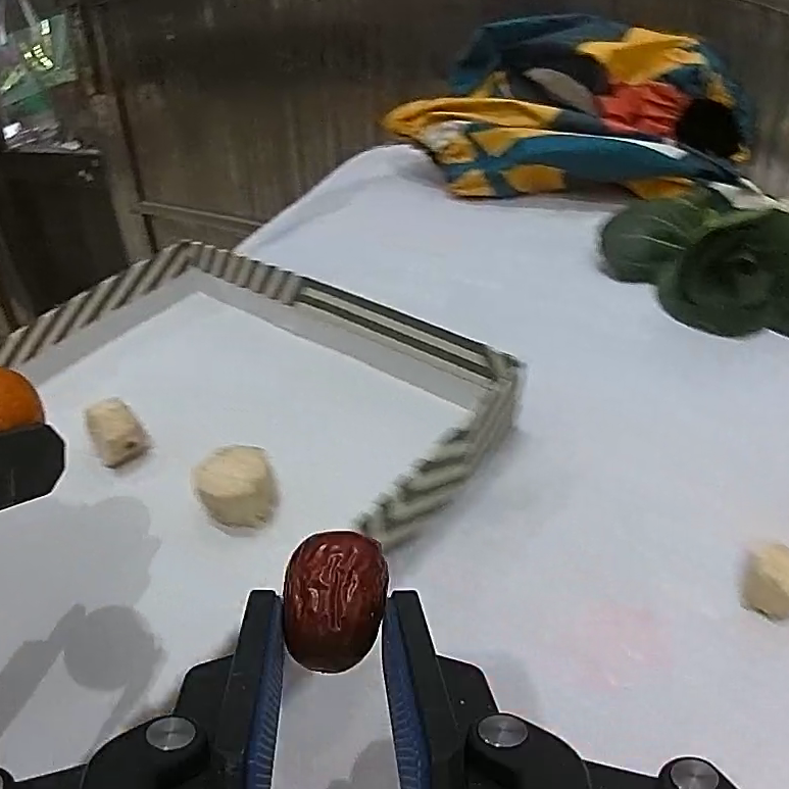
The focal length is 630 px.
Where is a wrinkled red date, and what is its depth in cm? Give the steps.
Location: (335, 587)
Endpoints: (335, 531), (335, 672)
Apparent size = 672 - 531 = 141 px
Actual size ≈ 2.8 cm
Depth = focal length · actual size / apparent size = 630 · 2.8 / 141 = 12.5 cm
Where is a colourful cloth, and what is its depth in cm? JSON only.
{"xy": [533, 131], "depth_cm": 41.6}
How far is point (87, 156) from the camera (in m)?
1.307
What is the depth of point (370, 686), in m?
0.191
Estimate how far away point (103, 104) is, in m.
1.004
